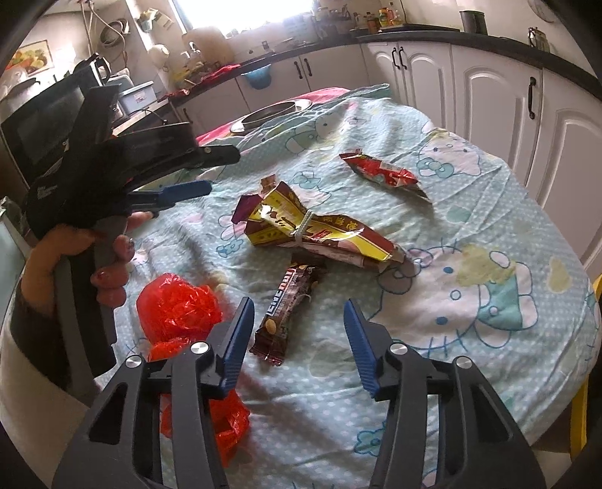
Question: Where in the image can you see the crumpled red bag? It may not be in the frame, in which case answer "absent".
Answer: (179, 312)

Question: Give me the depth of the red wrapper at (384, 173). A rough figure will do. It may not be in the frame, in which case answer "absent".
Answer: 8in.

Question: Point to the pale blue cartoon cloth, then give the depth in inches. It may not be in the frame, in which case answer "absent".
Answer: (470, 211), 6in

Question: Tell me the distance between the spot at (196, 97) and the spot at (450, 99). A rough figure will do.
Answer: 55in.

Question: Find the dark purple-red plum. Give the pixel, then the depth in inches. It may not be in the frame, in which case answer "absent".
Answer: absent

Question: What depth does the camera see the spot at (273, 272) at? A rough figure will do.
Answer: 7in.

Question: Is a yellow-and-brown wrapper in the frame? Return a boolean.
Answer: True

